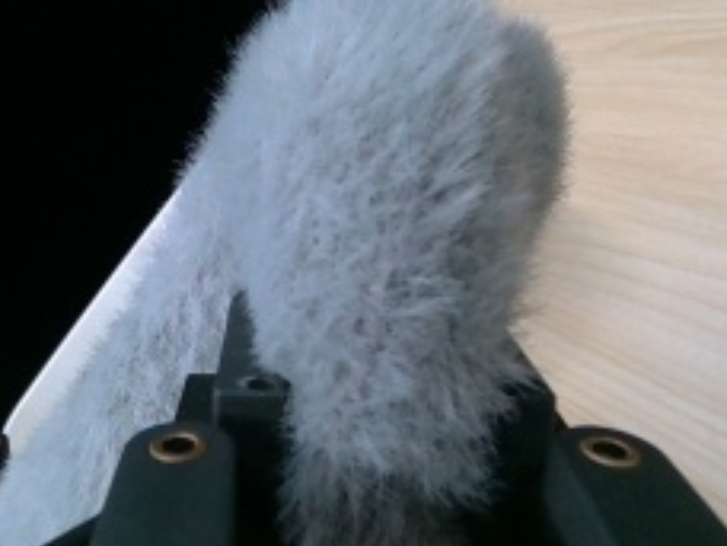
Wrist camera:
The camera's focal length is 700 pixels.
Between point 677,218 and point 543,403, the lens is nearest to point 543,403.
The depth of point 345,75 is 86 mm.
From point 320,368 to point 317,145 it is 27 mm.
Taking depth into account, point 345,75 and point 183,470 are 50 mm apart.
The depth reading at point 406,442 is 76 mm.
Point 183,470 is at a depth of 65 mm.
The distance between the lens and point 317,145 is 85 mm.
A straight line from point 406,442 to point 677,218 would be 296 mm long.
